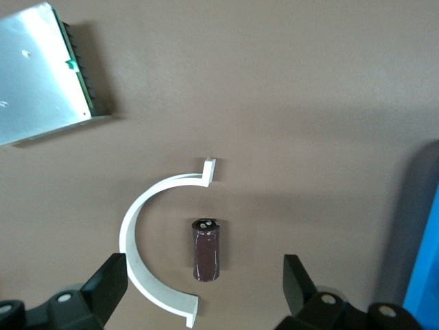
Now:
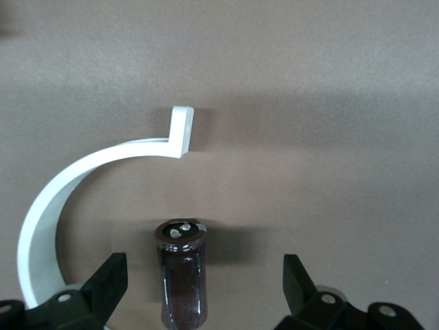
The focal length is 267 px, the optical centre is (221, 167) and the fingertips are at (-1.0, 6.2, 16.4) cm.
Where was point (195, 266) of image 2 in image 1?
[213, 244]
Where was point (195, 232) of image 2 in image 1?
[214, 226]
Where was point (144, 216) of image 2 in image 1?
[186, 215]
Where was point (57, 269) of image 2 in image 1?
[135, 248]
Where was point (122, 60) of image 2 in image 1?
[176, 133]
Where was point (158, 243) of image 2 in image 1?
[193, 231]
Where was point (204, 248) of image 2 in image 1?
[219, 235]
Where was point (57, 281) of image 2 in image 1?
[135, 255]
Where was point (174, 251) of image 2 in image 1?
[202, 235]
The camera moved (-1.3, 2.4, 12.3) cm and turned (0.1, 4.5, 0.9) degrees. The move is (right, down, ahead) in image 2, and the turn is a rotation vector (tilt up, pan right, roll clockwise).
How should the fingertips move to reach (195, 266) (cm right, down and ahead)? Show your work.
In image 1: (213, 244)
Lens distortion: small
With the camera's turn undone = (213, 244) rotated by (-0.1, -4.5, -0.9) degrees = (193, 245)
Disparity in y = 245 - 266 = -21 px
Pixels from centre = 245 - 167 = 78 px
Depth = (focal length * move down - pixels from centre * move ahead) / disparity = (267 * 2.4 - 78 * 12.3) / (-21) = (640.8 - 959.4) / (-21) = -318.6 / (-21) = 15.2 cm
Right of the camera = (x - centre x) * depth / focal length = (195 - 221) * 15.2 / 267 = -1.5 cm
Down from the camera = (y - centre y) * depth / focal length = (266 - 167) * 15.2 / 267 = 5.6 cm
From the fingertips = (right, down, depth) - fingertips = (-1.5, 5.6, 15.2) - (-1.0, 6.2, 16.4) = (-0.5, -0.6, -1.2) cm
Between the fingers? yes
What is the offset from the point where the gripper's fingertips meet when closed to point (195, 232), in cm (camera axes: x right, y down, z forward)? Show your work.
In image 1: (214, 226)
Lens distortion: small
With the camera's turn undone = (214, 226) rotated by (-0.1, -4.5, -0.9) degrees = (194, 227)
Disparity in y = 227 - 232 = -5 px, too small to triangulate
Depth ≈ 15.3 cm
Right of the camera = (x - centre x) * depth / focal length = (195 - 221) * 15.3 / 267 = -1.5 cm
Down from the camera = (y - centre y) * depth / focal length = (232 - 167) * 15.3 / 267 = 3.7 cm
From the fingertips = (right, down, depth) - fingertips = (-1.5, 3.7, 15.3) - (-1.0, 6.2, 16.4) = (-0.5, -2.5, -1.1) cm
Between the fingers? no
